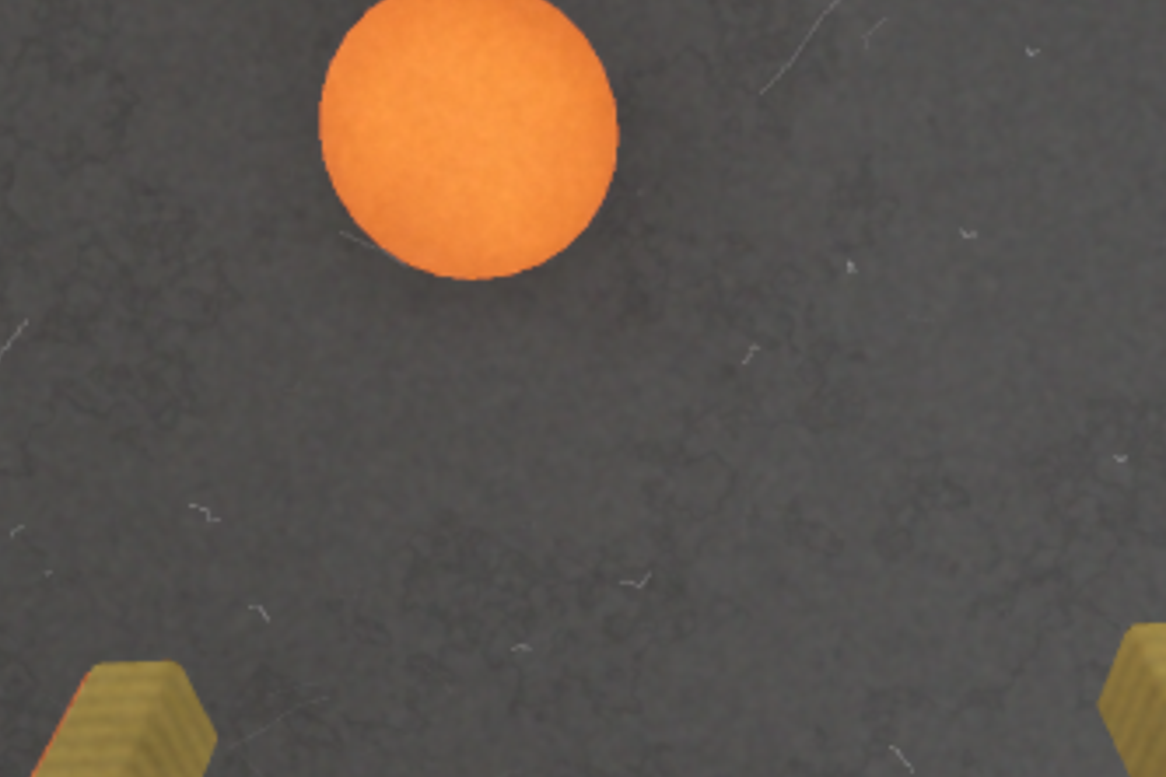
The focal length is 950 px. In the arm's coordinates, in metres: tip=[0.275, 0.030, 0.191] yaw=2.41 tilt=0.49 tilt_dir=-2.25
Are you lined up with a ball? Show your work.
Ball: at (467, 127)
Going straight down, the gripper lands at: (661, 459)
Offset right in the picture ≈ -0.029 m
Offset up in the picture ≈ 0.071 m
Picture right, in the arm's axes = (cos(yaw), sin(yaw)) = (cos(2.41), sin(2.41)) = (-0.744, 0.668)
Picture up, in the arm's axes = (-sin(yaw), cos(yaw)) = (-0.668, -0.744)
Move = offset right × picture right + offset up × picture up = -0.029 × (-0.744, 0.668) + 0.071 × (-0.668, -0.744) = (-0.026, -0.072) m
Target = tip + move = (0.275, 0.030) + (-0.026, -0.072) = (0.249, -0.042) m
Distance to move = √((-0.026)² + (-0.072)²) = 0.077 m
Lined up (within 0.02 m)? 0.077 ≥ 0.02, so no
